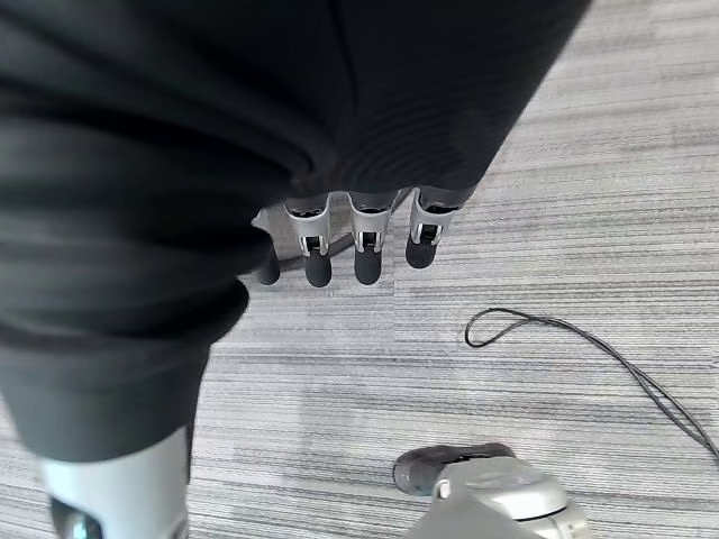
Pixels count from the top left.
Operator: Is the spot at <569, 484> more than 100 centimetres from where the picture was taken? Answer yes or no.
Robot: no
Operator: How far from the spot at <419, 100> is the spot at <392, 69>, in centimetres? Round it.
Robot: around 1 centimetre
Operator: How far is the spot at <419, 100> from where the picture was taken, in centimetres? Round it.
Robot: around 7 centimetres
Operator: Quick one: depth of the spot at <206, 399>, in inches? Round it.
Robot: around 26 inches
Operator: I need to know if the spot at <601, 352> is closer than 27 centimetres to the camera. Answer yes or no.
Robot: no
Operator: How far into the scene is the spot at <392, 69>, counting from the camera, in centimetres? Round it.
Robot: around 6 centimetres
